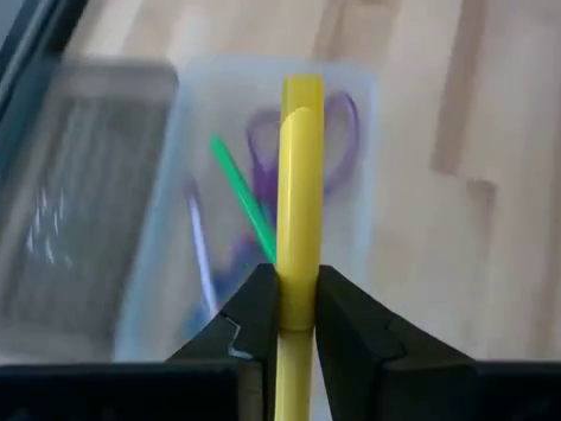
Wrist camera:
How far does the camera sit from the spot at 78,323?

10.0 inches

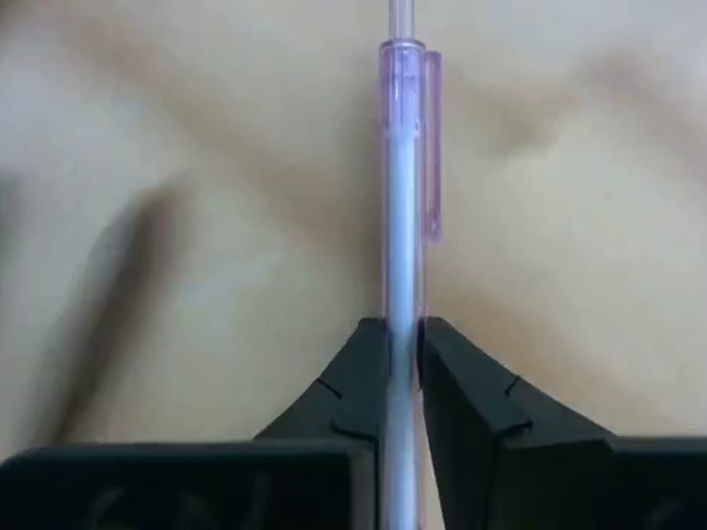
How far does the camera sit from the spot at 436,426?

3.3 inches

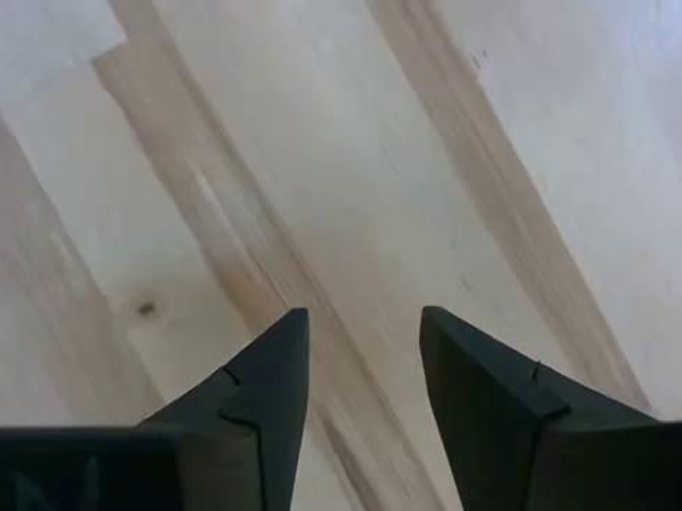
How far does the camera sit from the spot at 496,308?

5.8 inches

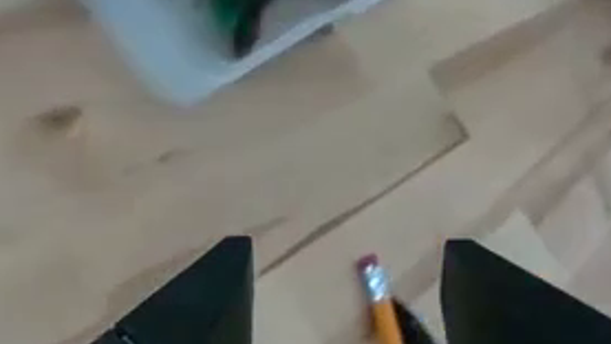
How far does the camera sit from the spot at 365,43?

14.1 inches

